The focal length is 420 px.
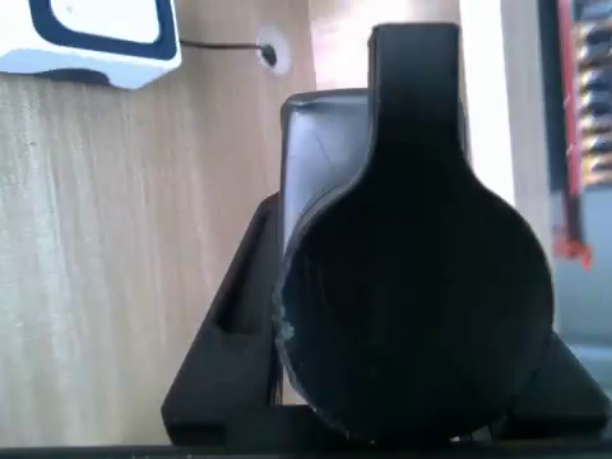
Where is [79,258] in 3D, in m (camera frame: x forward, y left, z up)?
(0.312, 0.168, -0.021)

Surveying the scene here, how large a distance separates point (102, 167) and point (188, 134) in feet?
0.30

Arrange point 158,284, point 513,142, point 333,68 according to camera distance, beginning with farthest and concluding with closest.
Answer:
1. point 333,68
2. point 158,284
3. point 513,142

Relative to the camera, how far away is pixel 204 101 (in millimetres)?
413

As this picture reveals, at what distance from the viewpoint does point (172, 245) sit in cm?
37.6

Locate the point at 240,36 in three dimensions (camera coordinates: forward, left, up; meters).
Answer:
(0.455, 0.072, 0.213)

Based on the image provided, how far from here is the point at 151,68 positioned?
29.9 centimetres

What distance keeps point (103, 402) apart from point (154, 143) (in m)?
0.21

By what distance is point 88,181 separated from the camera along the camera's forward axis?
31.9cm

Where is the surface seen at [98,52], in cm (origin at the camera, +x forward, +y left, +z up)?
(26.5, 13.2, 11.3)

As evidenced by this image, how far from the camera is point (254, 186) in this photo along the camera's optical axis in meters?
0.47

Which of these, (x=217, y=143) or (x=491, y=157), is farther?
(x=217, y=143)

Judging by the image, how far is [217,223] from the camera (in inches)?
16.52

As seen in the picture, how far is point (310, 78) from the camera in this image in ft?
1.84

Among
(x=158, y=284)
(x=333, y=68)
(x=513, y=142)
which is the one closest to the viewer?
(x=513, y=142)

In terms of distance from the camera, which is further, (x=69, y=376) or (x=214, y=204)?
(x=214, y=204)

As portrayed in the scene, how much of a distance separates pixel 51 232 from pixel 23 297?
47 mm

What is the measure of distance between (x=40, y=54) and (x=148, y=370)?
9.77 inches

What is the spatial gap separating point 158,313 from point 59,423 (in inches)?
4.11

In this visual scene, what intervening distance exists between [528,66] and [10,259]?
42.9 cm

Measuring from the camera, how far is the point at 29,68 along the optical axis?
0.874 feet

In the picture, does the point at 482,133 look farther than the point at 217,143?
No

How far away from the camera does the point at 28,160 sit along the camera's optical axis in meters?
0.29
